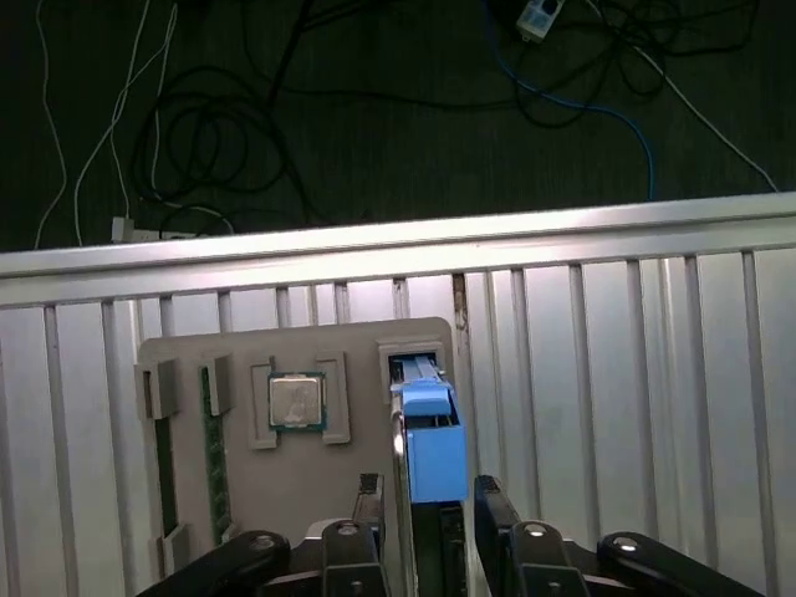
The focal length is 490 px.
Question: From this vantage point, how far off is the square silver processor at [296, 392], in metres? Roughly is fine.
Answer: The depth is 0.31 m.

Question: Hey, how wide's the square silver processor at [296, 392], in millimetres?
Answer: 33 mm

